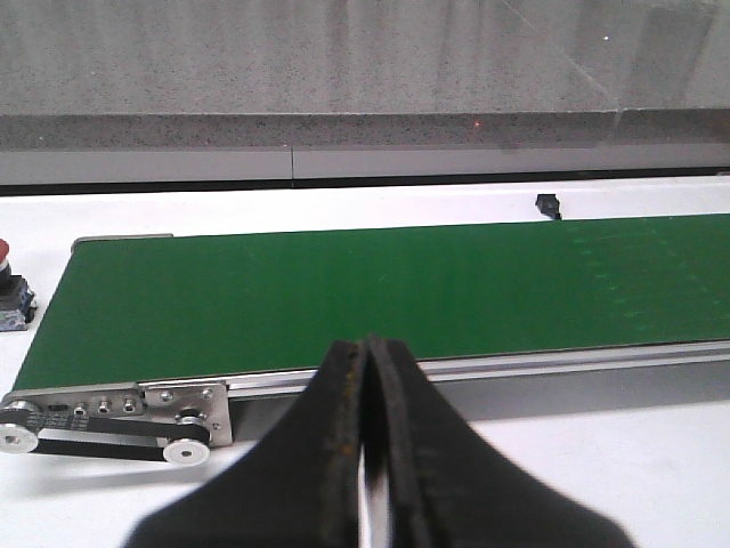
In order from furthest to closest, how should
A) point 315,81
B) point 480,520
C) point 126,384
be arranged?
point 315,81 > point 126,384 > point 480,520

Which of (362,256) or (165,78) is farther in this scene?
(165,78)

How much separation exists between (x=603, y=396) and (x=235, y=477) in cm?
42.9

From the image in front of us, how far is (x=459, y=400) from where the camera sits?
0.435m

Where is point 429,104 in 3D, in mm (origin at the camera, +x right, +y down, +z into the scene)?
(71, -162, 629)

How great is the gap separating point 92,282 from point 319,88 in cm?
35.0

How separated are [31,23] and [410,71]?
21.77 inches

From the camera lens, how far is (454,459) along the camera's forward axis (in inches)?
2.88

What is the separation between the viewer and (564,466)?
0.392m

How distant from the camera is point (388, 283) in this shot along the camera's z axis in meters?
0.434

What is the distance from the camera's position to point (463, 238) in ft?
1.577

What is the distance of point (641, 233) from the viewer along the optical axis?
0.486 m

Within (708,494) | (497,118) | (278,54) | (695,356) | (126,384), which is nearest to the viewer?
(126,384)

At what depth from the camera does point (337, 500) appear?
63 mm

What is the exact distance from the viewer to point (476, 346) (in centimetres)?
38.5

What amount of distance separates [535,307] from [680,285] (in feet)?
0.385

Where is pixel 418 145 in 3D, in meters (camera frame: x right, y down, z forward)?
(0.060, -0.118, 0.640)

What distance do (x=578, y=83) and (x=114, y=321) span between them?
1.913 feet

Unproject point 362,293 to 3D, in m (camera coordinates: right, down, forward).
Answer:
(-0.003, 0.034, 0.424)

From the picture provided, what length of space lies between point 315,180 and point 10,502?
0.426 meters

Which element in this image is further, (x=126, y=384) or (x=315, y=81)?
(x=315, y=81)

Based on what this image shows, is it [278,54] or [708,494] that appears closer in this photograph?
[708,494]

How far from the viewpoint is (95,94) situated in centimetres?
61.8
